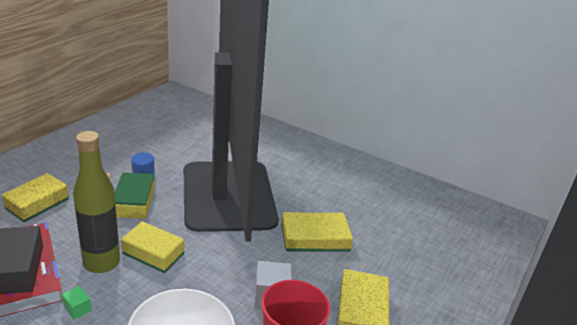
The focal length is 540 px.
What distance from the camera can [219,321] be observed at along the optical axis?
760mm

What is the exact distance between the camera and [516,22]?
96.3cm

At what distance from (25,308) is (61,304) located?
50mm

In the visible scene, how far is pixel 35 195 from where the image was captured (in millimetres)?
927

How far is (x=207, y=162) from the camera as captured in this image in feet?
3.659

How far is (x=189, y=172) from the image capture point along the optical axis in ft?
3.535

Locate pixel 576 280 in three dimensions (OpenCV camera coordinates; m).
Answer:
(0.960, 0.396, 1.942)

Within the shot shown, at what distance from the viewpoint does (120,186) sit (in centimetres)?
97.0

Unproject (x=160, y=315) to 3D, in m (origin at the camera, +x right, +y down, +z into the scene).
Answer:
(-0.183, 0.218, 0.763)

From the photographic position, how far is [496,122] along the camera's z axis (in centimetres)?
105.2

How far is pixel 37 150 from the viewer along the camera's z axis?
111.3 centimetres

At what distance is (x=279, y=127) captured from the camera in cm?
129.8

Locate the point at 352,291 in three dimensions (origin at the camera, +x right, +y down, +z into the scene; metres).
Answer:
(0.092, 0.189, 0.813)
